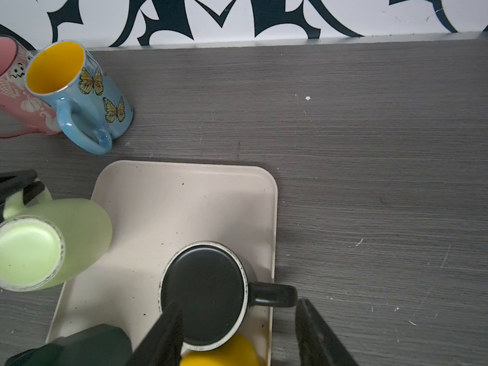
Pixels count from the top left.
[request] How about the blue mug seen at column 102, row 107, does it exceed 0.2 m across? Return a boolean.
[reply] False
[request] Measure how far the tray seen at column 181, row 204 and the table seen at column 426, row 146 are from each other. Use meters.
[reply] 0.35
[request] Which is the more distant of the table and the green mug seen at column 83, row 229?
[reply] table
